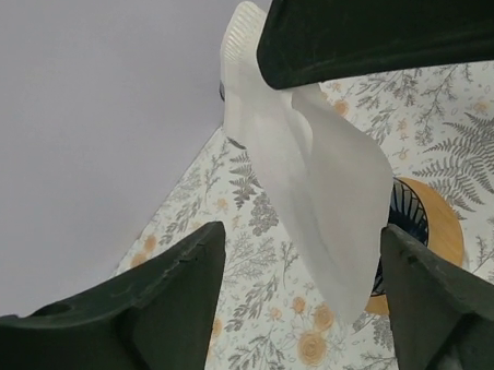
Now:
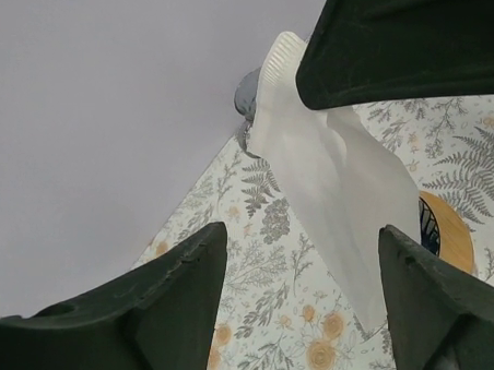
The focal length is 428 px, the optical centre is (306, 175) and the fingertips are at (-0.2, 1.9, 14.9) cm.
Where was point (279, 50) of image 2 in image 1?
[238, 24]
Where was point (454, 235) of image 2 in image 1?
[443, 223]
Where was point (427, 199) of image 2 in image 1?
[416, 187]
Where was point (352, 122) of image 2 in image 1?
[320, 103]
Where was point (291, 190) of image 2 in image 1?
[264, 177]
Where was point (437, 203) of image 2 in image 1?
[426, 191]
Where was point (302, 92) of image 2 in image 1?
[263, 69]
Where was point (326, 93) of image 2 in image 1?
[289, 69]
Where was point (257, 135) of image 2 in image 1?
[230, 121]
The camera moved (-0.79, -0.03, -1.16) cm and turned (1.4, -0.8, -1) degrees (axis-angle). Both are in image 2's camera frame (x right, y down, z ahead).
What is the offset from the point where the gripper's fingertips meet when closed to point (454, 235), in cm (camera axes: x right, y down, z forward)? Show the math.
Same point in image 1: (443, 223)
Lens distortion: small
Corrected for the turn = (443, 223) rotated by (-1.4, 0.8, 1) degrees = (449, 236)
Parallax in x = 449 - 454 = -5 px, too small to triangulate
Estimated depth ≈ 34.5 cm
Right of the camera = (x - centre x) × depth / focal length = (454 - 306) × 34.5 / 428 = 11.9 cm
Down from the camera = (y - centre y) × depth / focal length = (235 - 175) × 34.5 / 428 = 4.8 cm
From the fingertips = (right, down, depth) - fingertips = (11.9, 4.8, 34.5) - (-0.2, 1.9, 14.9) = (12.1, 2.9, 19.6) cm
Between the fingers? no
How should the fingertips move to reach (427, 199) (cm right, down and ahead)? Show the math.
Same point in image 1: (416, 187)
Lens distortion: small
Corrected for the turn = (416, 187) rotated by (-1.4, 0.8, 1) degrees = (422, 200)
Parallax in x = 422 - 427 = -5 px, too small to triangulate
Estimated depth ≈ 37.6 cm
Right of the camera = (x - centre x) × depth / focal length = (427 - 306) × 37.6 / 428 = 10.6 cm
Down from the camera = (y - centre y) × depth / focal length = (199 - 175) × 37.6 / 428 = 2.1 cm
From the fingertips = (right, down, depth) - fingertips = (10.6, 2.1, 37.6) - (-0.2, 1.9, 14.9) = (10.8, 0.2, 22.7) cm
Between the fingers? no
